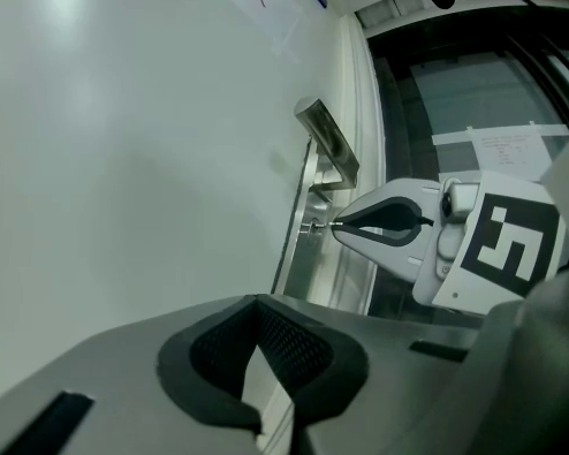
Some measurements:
Which is the more faraway one, the point at (255, 144) or the point at (285, 228)? The point at (285, 228)
Give me the range from the camera to the point at (130, 162). 8.3cm
Estimate depth: the point at (171, 139). 10.1cm
Would the point at (264, 224) be farther from the viewpoint than the point at (363, 104)? No
